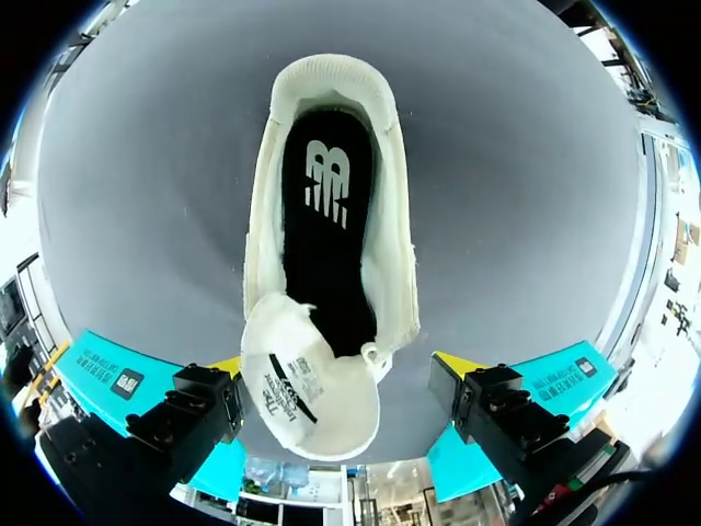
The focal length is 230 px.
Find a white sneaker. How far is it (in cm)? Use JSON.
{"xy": [330, 267], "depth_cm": 16.5}
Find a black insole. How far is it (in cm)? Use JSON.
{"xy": [326, 158], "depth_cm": 13.6}
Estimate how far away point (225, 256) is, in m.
0.197
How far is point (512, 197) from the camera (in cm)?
18.6
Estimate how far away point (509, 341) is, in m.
0.259
